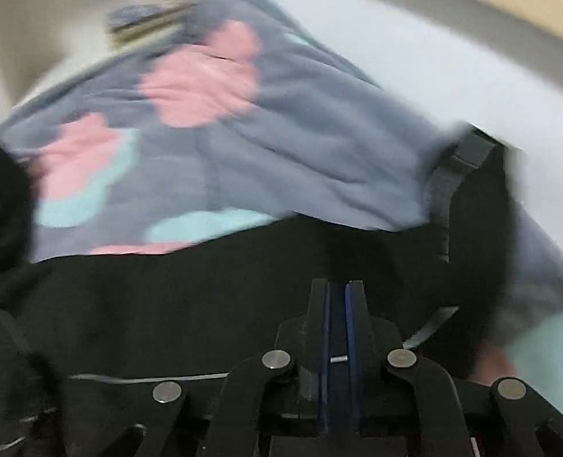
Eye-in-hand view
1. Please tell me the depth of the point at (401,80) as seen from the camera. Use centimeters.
About 32.6 centimeters from the camera.
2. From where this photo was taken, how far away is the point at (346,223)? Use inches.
The point at (346,223) sits about 13.0 inches away.
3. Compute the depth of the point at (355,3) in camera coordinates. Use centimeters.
I'd say 31.8 centimeters.
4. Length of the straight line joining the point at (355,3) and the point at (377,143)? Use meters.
My estimate is 0.159 meters.
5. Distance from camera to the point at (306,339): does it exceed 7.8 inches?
No
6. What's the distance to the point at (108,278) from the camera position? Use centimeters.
The point at (108,278) sits about 33.1 centimeters away.
